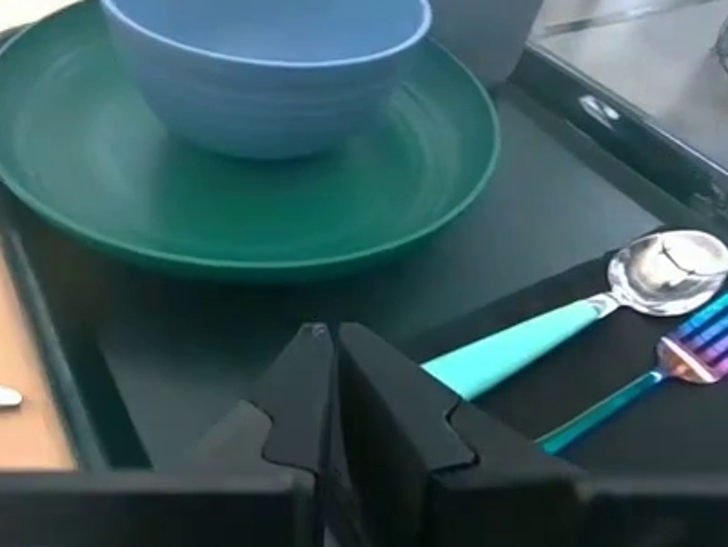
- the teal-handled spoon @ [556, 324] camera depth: 249 mm
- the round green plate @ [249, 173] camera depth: 283 mm
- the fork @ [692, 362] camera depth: 252 mm
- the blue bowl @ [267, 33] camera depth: 323 mm
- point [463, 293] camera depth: 268 mm
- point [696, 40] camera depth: 2990 mm
